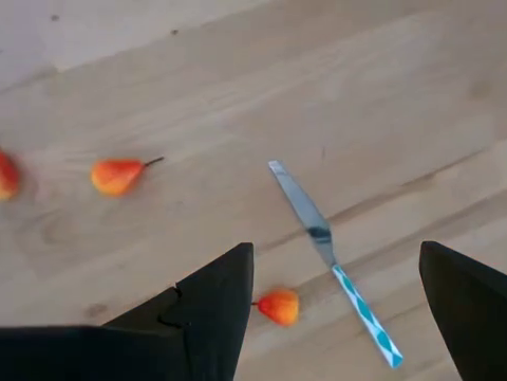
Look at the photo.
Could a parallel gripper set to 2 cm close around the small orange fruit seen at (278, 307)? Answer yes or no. no
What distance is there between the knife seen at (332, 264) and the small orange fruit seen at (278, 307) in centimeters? 6.0 cm
